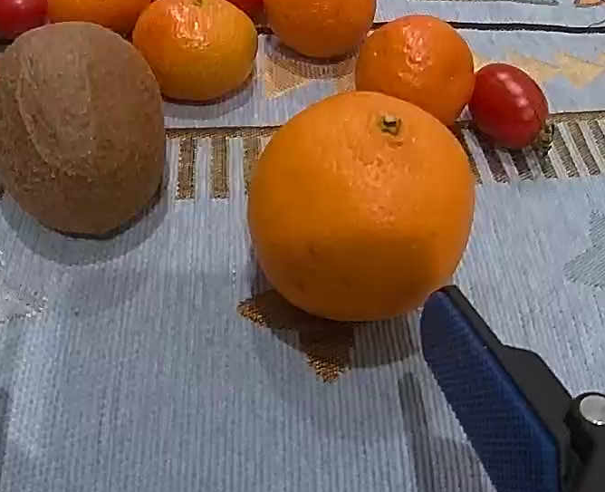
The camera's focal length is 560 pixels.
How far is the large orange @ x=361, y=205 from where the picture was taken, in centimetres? About 11.8 cm
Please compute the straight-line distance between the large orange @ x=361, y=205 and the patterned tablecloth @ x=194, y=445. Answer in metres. About 0.069 m
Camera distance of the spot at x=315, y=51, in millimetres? About 201 mm
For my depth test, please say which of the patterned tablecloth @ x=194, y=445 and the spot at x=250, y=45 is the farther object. The spot at x=250, y=45
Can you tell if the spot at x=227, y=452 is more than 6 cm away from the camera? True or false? True
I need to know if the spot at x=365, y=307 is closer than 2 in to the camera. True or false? False
